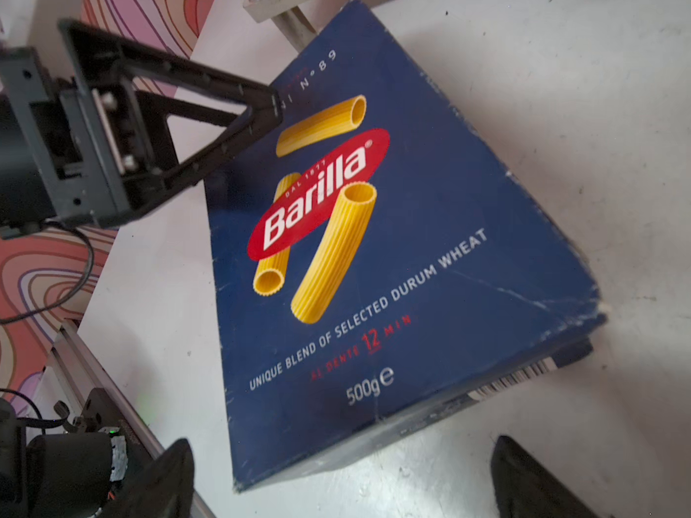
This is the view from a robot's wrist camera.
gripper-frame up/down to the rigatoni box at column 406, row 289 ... up by 3 cm
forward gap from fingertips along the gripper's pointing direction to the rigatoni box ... 3 cm
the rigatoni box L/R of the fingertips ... right
